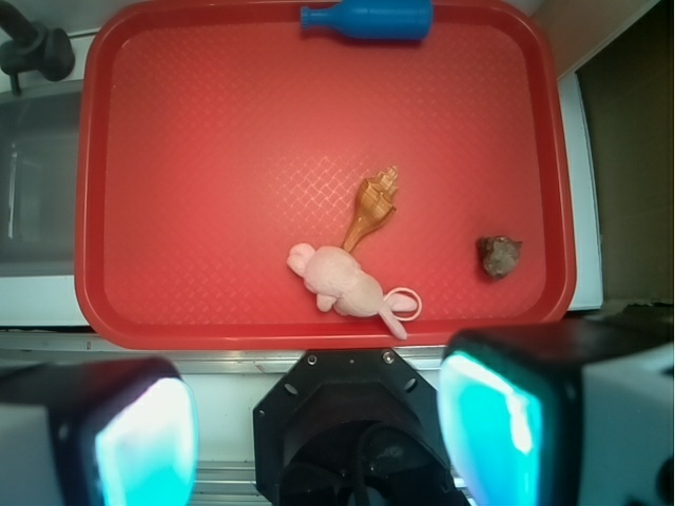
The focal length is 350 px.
depth to the point at column 502, row 33 (m)	0.298
depth to the shell at column 373, row 208 (m)	0.262
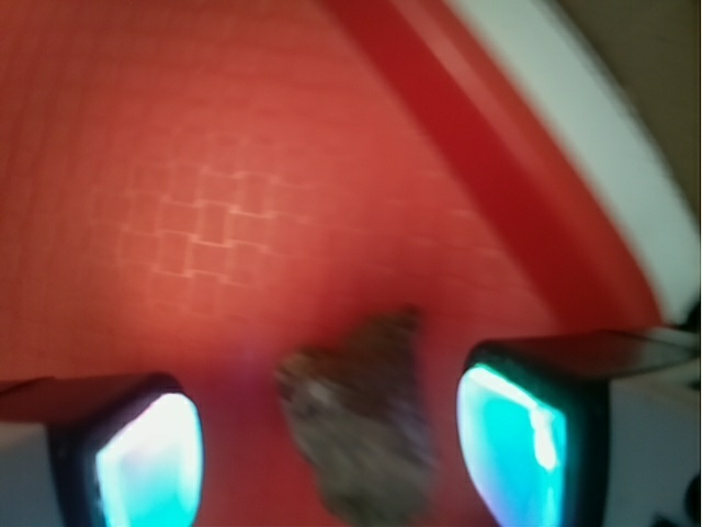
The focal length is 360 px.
depth to the point at column 462, row 158 (m)	0.085
depth to the rock at column 360, row 418 (m)	0.055
